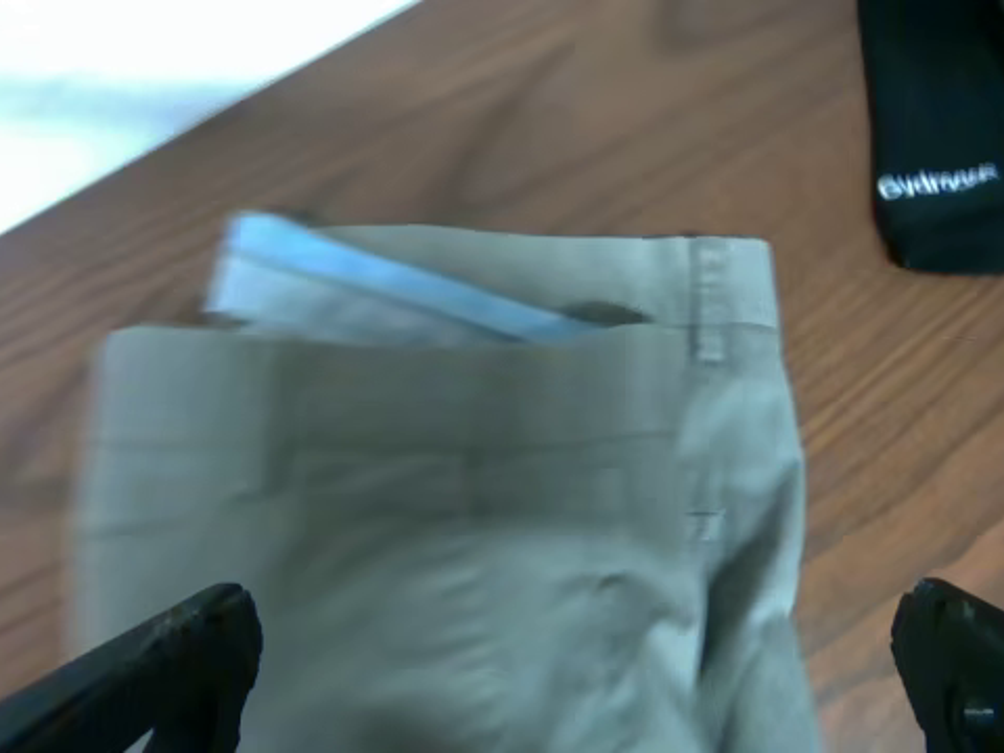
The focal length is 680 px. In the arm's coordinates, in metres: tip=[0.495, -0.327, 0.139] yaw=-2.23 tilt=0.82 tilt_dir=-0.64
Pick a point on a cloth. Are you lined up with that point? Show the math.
Cloth: pixel (498, 515)
Going straight down, the gripper lands at: (583, 628)
Gap right in the image ≈ -0.027 m
Gap up in the image ≈ 0.033 m
Image right, in the arm's axes = (cos(yaw), sin(yaw)) = (cos(-2.23), sin(-2.23)) = (-0.612, -0.790)
Image up, in the arm's axes = (-sin(yaw), cos(yaw)) = (0.790, -0.612)
Move = gap right × image right + gap up × image up = -0.027 × (-0.612, -0.790) + 0.033 × (0.790, -0.612) = (0.043, 0.001) m
New position = tip + move = (0.495, -0.327) + (0.043, 0.001) = (0.538, -0.326) m
Length of the move = √(0.043² + 0.001²) = 0.043 m
Lined up (within 0.02 m)? 0.043 ≥ 0.02, so no
